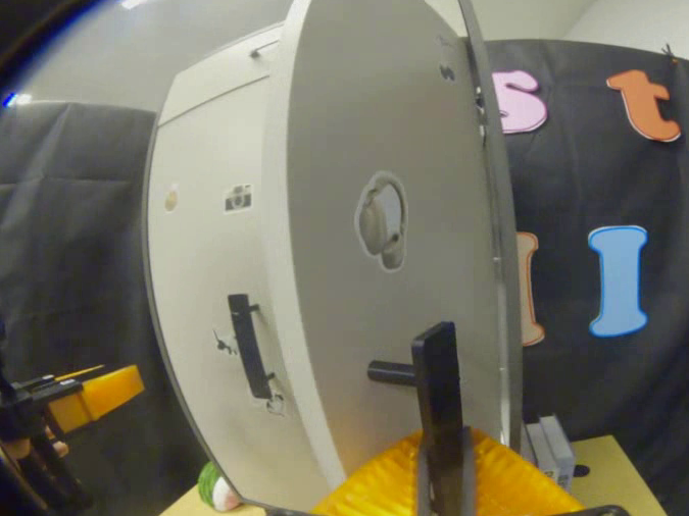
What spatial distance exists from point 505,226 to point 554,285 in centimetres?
33.7

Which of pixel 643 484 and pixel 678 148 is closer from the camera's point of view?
pixel 643 484

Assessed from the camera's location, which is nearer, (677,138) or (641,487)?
(641,487)

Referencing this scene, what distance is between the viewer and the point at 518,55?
18.72 inches

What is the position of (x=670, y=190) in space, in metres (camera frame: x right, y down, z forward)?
(0.516, -0.160, 0.333)

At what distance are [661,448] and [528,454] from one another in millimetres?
438

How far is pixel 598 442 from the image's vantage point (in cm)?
38.3

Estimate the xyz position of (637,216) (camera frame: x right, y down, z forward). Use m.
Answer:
(0.458, -0.098, 0.370)

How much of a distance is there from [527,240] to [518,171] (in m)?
0.135

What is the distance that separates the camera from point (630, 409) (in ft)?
1.175

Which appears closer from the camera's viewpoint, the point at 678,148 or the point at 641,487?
the point at 641,487

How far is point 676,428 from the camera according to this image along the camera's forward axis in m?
0.294

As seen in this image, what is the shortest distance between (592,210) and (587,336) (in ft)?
0.799

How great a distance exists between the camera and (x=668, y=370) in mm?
323

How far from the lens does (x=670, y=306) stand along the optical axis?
33.1cm

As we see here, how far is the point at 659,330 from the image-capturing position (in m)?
0.340

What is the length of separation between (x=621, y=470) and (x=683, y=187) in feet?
1.923

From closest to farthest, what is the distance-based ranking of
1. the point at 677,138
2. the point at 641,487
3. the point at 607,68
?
1. the point at 641,487
2. the point at 677,138
3. the point at 607,68

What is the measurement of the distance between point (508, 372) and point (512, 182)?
404 millimetres

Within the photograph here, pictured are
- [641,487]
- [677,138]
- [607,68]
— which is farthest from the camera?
[607,68]

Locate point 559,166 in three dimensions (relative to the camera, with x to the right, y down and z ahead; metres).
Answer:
(0.340, -0.188, 0.440)

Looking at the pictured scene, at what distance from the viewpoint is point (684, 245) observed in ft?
1.044

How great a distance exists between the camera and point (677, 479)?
0.252 metres
